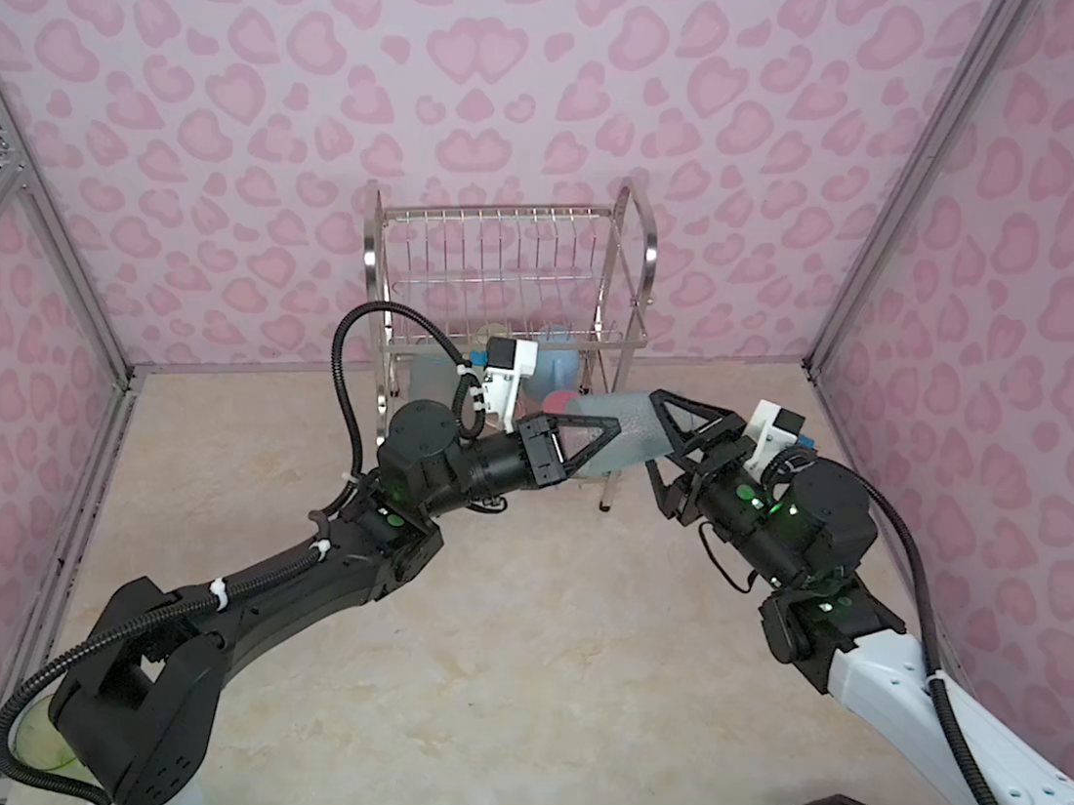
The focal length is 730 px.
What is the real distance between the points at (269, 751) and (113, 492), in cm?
45.8
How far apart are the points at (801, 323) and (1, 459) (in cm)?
122.2
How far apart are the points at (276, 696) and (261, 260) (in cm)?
62.5
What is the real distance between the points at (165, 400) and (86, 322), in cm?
16.9
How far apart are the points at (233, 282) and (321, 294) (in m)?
0.135
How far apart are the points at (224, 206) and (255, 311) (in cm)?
19.1
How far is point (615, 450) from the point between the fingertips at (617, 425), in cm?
2.3
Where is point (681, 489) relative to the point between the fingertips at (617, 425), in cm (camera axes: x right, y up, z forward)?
6.1, -6.0, 0.0
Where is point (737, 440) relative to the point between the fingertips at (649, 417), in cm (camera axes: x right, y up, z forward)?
5.6, -2.3, -8.1
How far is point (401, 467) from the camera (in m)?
0.586
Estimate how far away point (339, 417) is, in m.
0.685
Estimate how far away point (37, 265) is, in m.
1.033
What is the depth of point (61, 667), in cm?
41.5
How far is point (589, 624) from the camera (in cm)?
93.7
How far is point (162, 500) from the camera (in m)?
1.063
